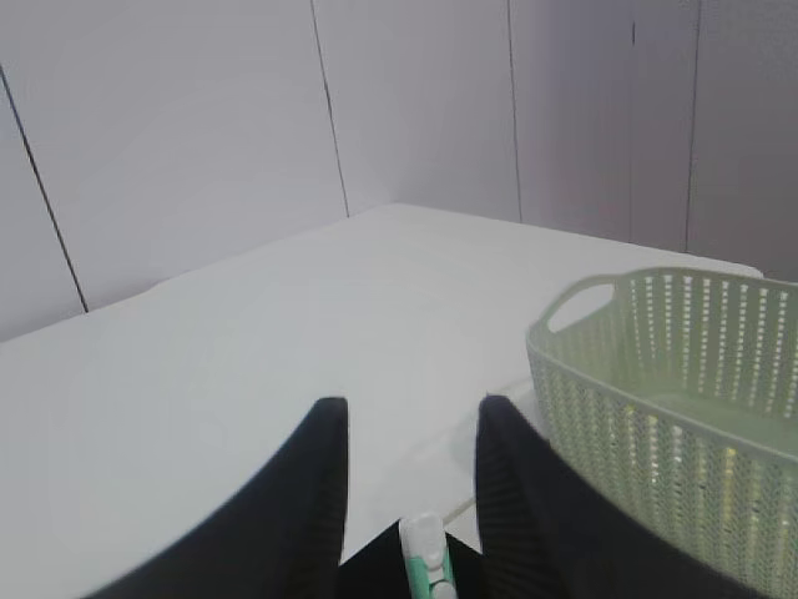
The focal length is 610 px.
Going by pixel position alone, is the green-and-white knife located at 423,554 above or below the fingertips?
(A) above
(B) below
B
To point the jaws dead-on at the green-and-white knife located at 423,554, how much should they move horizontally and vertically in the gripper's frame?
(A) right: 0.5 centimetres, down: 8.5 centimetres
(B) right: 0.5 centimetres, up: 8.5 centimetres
A
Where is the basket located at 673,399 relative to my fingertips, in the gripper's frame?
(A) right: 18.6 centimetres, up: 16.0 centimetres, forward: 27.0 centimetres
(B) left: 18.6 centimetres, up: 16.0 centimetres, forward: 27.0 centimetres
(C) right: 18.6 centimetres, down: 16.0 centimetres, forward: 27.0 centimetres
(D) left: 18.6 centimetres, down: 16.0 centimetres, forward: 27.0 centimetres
C
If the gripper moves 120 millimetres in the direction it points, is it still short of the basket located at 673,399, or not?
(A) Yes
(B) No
A
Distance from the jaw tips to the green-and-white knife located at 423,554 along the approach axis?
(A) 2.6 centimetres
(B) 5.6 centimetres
B
